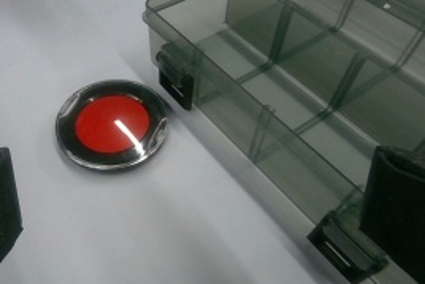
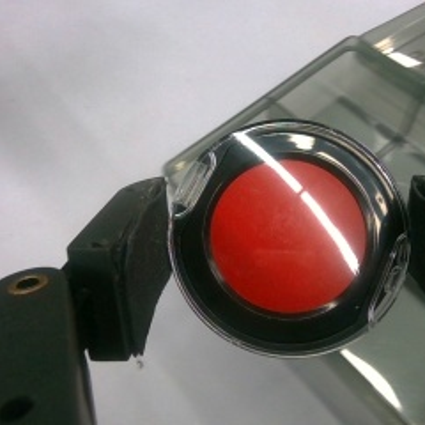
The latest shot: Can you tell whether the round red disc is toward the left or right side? right
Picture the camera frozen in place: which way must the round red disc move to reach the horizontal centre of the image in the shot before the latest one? right
